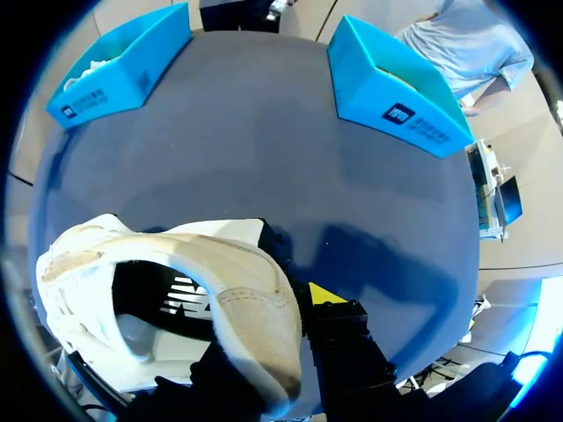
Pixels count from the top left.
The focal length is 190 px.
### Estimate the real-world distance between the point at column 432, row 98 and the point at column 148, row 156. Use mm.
About 781 mm

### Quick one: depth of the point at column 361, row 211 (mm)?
About 304 mm

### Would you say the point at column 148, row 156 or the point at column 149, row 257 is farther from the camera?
The point at column 148, row 156

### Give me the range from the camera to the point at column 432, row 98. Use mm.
About 388 mm

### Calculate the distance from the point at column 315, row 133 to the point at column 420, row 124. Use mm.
About 236 mm

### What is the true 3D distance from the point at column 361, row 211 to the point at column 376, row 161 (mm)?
About 114 mm

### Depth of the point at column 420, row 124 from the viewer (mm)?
About 291 mm

